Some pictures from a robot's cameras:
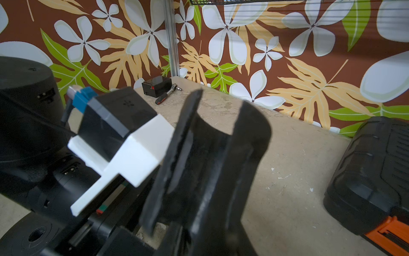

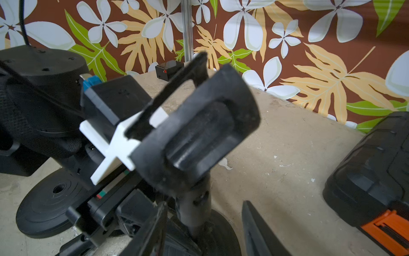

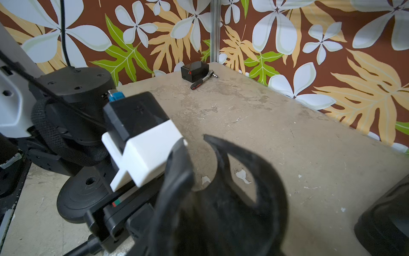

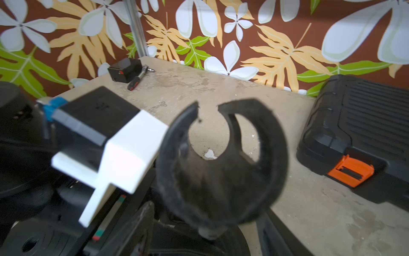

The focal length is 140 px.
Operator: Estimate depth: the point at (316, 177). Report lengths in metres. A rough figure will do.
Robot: Around 0.26m.
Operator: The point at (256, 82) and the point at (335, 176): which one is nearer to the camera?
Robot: The point at (335, 176).
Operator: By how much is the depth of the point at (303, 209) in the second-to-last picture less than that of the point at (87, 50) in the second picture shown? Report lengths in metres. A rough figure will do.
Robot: 0.30m.
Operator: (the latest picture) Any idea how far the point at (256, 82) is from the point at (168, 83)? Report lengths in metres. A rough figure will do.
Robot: Around 0.33m.
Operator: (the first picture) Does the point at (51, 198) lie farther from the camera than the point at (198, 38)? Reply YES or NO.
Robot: NO.
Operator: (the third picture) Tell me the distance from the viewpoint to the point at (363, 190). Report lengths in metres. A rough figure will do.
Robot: Around 0.26m.
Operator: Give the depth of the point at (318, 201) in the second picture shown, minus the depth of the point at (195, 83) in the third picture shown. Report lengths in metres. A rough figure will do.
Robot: -0.33m.
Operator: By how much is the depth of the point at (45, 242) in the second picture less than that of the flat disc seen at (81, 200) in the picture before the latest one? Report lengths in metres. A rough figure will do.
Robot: 0.04m.
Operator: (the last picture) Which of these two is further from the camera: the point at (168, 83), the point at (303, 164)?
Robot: The point at (168, 83).
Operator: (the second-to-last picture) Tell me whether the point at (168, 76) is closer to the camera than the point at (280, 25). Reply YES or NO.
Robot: NO.
